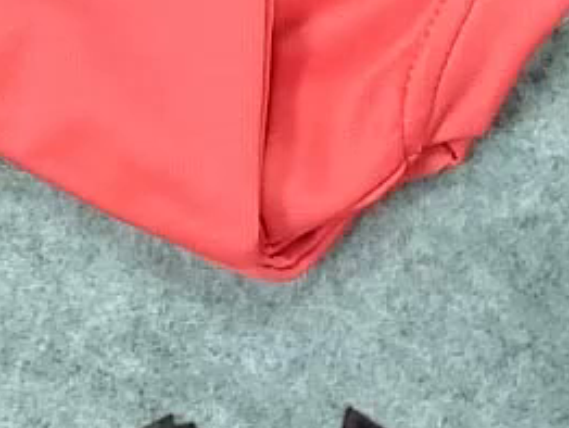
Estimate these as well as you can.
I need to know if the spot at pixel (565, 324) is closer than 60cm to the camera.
yes
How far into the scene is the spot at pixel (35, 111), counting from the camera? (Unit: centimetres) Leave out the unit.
22.3
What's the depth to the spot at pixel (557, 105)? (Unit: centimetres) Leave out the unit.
25.6
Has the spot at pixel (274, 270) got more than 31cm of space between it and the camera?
no
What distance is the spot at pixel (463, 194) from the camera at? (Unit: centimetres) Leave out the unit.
25.6
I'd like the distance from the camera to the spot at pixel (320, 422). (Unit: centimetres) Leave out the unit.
26.3
